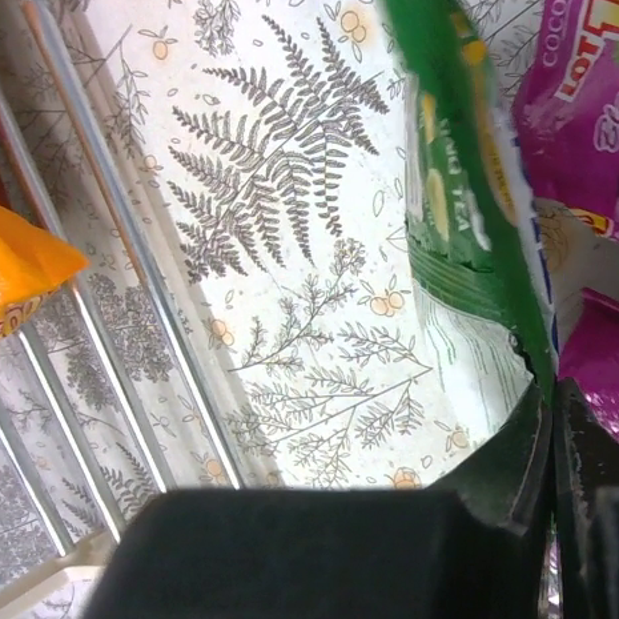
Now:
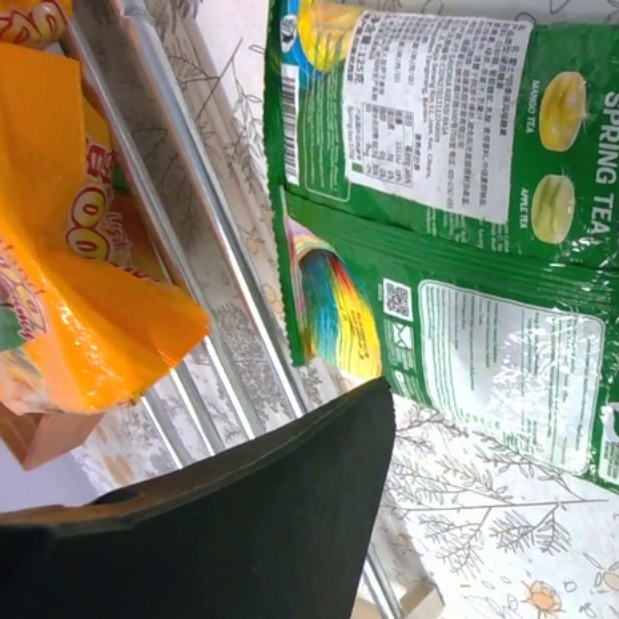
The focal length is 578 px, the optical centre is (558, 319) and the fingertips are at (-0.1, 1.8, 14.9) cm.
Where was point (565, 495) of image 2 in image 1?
[416, 369]
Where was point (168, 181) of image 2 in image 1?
[38, 155]
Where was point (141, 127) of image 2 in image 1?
[16, 109]
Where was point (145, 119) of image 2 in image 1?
[19, 103]
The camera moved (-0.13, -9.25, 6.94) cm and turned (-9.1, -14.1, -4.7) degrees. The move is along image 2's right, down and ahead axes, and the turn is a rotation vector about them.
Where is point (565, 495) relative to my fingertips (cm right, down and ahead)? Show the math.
Match in image 1: (416, 369)
Lens distortion: small
Corrected for the turn = (416, 369) rotated by (9.1, 14.1, 4.7) degrees = (561, 271)
Disparity in y = 271 - 495 = -224 px
Pixels from centre = 271 - 319 = -48 px
Depth = (focal length × move down - pixels from centre × move ahead) / disparity = (578 × (-9.25) - (-48) × 6.94) / (-224) = (-5346.5 - (-333.12)) / (-224) = -5013.38 / (-224) = 22.4 cm
Right of the camera = (x - centre x) × depth / focal length = (565 - 558) × 22.4 / 578 = 0.3 cm
Down from the camera = (y - centre y) × depth / focal length = (495 - 319) × 22.4 / 578 = 6.8 cm
From the fingertips = (right, down, depth) - fingertips = (0.3, 6.8, 22.4) - (-0.1, 1.8, 14.9) = (0.4, 5.0, 7.5) cm
Between the fingers? no
